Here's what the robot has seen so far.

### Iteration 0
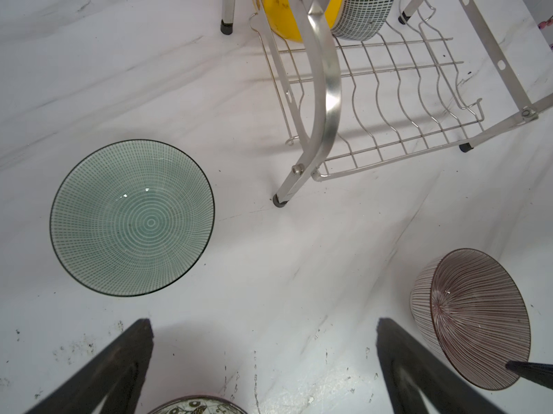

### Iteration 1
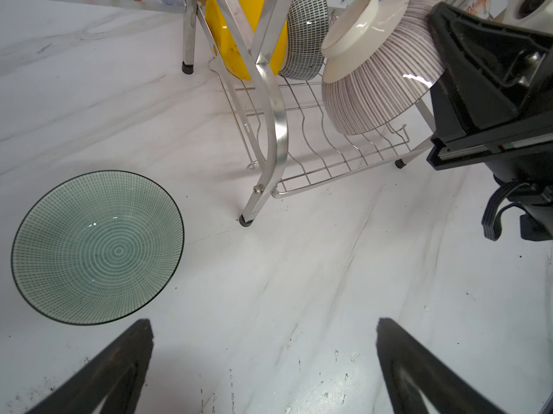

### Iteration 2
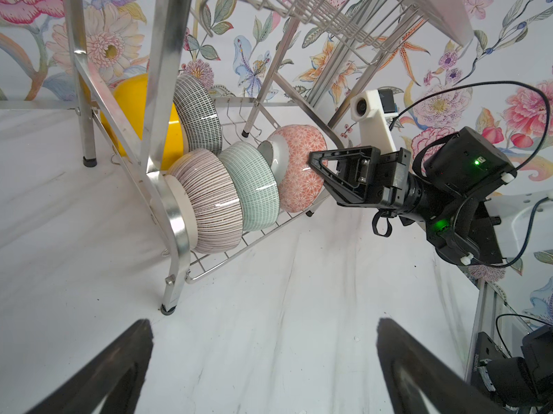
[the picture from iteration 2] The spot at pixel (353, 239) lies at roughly 51.3 cm from the camera.
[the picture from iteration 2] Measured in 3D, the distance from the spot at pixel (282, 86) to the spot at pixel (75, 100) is 37.4 cm.
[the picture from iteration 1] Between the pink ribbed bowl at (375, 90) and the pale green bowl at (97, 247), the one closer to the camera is the pink ribbed bowl.
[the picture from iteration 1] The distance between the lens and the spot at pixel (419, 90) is 16.5 cm.
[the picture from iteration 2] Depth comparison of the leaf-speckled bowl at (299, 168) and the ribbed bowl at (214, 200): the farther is the leaf-speckled bowl.
